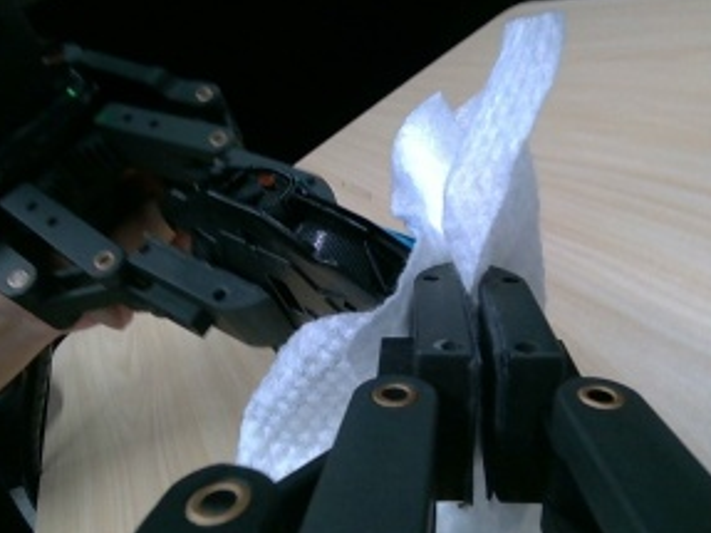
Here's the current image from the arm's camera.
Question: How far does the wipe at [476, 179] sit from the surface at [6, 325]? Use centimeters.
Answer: That's roughly 22.8 cm.

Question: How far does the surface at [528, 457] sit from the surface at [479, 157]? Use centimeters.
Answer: That's roughly 5.6 cm.

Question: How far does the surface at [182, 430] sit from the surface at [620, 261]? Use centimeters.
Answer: That's roughly 25.0 cm.

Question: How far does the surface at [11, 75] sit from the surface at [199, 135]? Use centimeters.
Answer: That's roughly 5.2 cm.

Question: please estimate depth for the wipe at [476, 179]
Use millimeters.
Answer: Looks like 100 mm.

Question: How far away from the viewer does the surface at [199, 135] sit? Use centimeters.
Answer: Looks like 16.4 cm.

